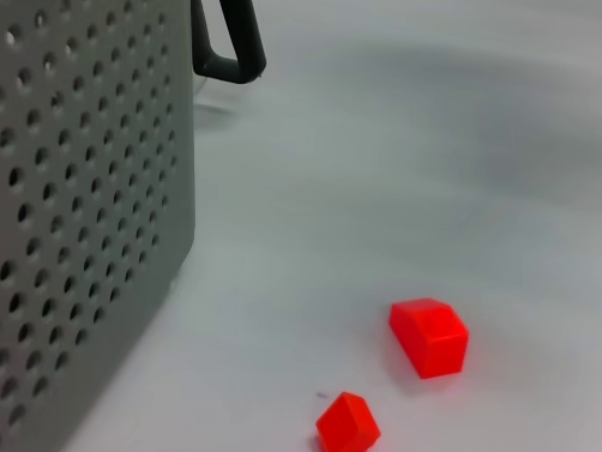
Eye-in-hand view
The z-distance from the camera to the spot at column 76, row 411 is 22.3 cm.
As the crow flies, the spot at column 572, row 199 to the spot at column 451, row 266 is 8.7 cm.
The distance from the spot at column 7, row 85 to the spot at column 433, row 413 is 16.7 cm.
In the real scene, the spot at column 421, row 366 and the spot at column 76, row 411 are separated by 11.7 cm, point to point.
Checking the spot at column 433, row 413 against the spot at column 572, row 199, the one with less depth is the spot at column 433, row 413.
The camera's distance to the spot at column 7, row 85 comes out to 16.1 cm.
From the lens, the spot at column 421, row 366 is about 25.8 cm away.
